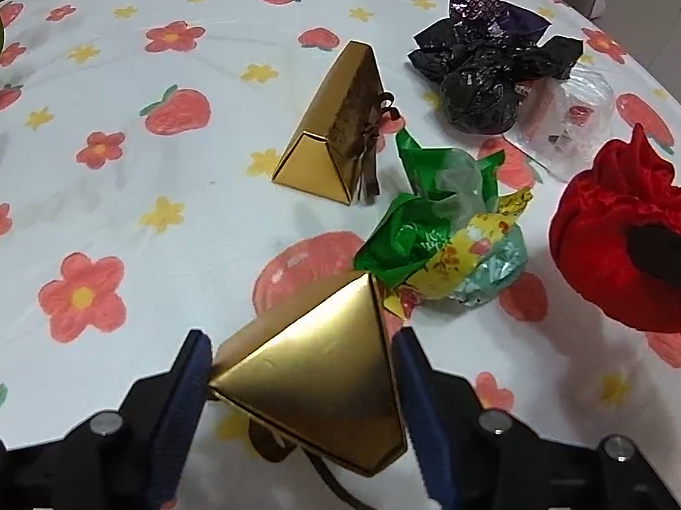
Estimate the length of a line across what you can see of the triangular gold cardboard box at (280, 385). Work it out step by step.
Physical size ≈ 4.4 cm
Edges: (216, 397), (391, 367)
Size in the image = √((391 − 216)² + (397 − 367)²) = 178 px
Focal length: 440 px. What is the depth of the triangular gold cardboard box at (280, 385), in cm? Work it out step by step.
Depth = focal length × physical size ÷ size in the image = 440 × 4.4 ÷ 178 = 10.9 cm
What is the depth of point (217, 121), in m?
0.285
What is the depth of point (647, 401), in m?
0.188
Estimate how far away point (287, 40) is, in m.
0.340
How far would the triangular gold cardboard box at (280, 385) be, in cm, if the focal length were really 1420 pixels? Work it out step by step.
Depth = focal length × physical size ÷ size in the image = 1420 × 4.4 ÷ 178 = 35.1 cm
